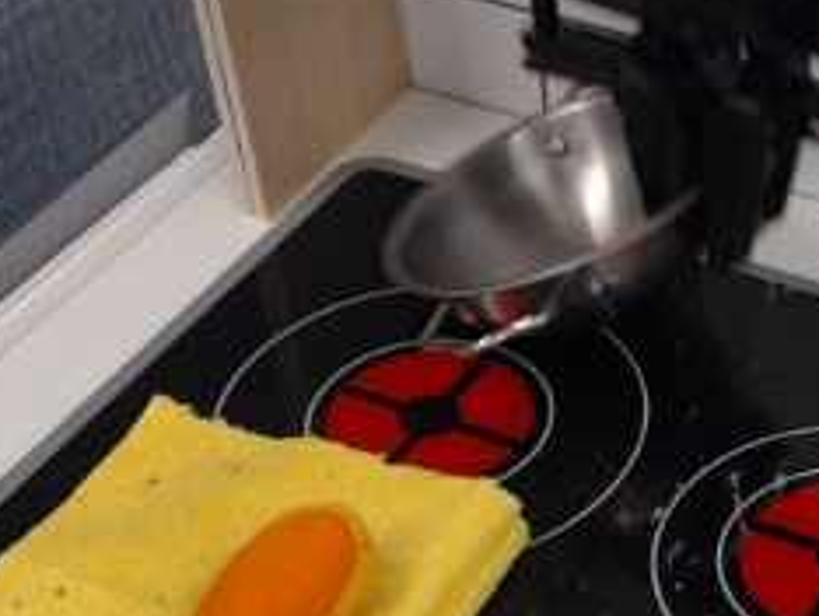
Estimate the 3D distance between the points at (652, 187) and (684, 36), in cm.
4.4
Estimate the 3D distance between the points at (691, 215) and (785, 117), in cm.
4.4
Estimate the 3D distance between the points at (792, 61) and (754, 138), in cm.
1.9
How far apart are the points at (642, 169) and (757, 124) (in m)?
0.037
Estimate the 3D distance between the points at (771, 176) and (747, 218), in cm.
1.4
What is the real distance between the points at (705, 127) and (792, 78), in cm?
3.7
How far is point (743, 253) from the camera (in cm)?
50.8
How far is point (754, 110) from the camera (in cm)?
47.8
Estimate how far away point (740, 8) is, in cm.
46.5
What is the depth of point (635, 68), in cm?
48.8
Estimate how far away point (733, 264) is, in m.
0.512
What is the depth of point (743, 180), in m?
0.492
